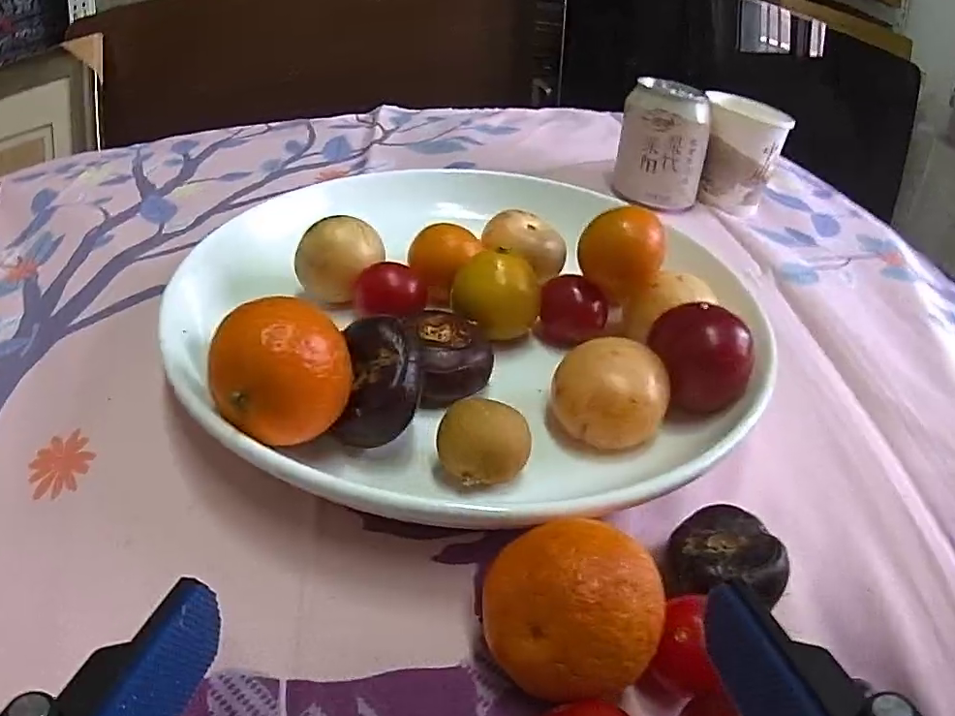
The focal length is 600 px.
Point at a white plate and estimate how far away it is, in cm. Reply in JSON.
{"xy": [245, 260], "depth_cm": 26.7}
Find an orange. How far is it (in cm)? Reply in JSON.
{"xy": [573, 601], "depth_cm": 12.7}
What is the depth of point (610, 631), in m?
0.12
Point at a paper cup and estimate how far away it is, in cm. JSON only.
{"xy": [751, 133], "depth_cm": 35.5}
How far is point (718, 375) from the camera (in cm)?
19.7
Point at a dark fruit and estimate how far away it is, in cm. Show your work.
Position in the image: (385, 356)
Endpoints: (371, 447), (389, 317)
Apparent size = sqrt((389 - 371)^2 + (447 - 317)^2) = 131 px
Actual size: about 4.2 cm
Distance from the camera = focal length * actual size / apparent size = 600 * 4.2 / 131 = 19.2 cm
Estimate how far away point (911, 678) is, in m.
0.14
